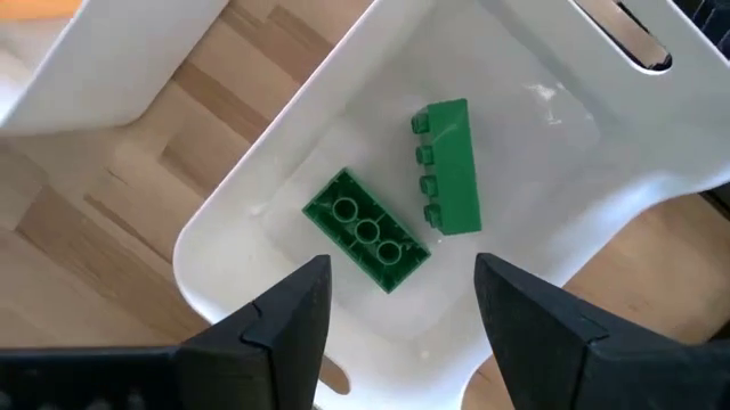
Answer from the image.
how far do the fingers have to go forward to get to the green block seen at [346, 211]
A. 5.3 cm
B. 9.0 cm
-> B.
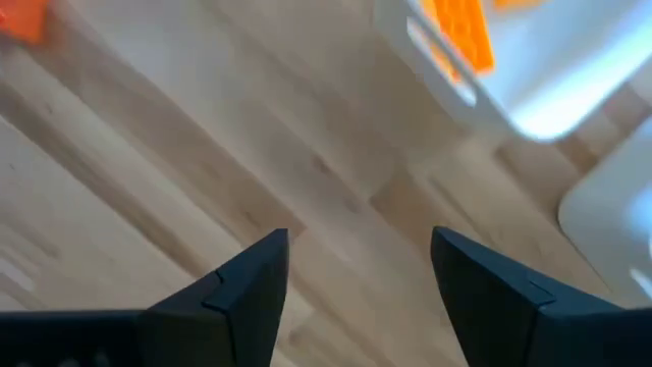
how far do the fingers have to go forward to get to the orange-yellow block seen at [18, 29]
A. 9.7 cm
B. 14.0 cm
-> B.
